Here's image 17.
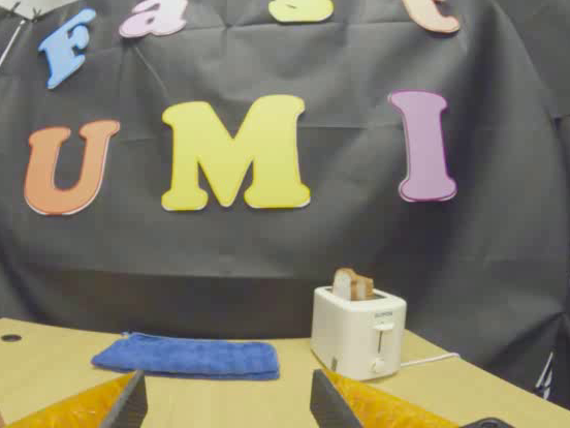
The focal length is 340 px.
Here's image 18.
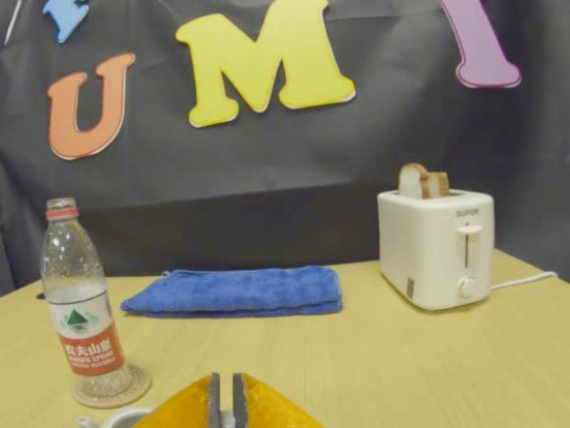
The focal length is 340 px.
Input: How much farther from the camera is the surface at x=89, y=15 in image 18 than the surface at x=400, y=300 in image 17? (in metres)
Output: 0.185
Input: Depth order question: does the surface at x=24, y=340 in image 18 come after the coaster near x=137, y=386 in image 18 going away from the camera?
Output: Yes.
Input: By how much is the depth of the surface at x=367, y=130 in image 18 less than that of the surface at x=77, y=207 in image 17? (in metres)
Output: 0.145
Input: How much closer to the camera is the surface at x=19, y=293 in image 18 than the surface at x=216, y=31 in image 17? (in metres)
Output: 0.264
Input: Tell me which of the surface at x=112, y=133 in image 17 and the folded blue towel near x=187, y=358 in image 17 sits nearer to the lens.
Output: folded blue towel near x=187, y=358 in image 17
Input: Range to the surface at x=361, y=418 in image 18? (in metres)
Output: 0.228
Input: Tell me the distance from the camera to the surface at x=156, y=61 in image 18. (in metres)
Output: 0.707
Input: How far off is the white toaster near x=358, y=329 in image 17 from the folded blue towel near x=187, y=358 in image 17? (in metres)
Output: 0.329
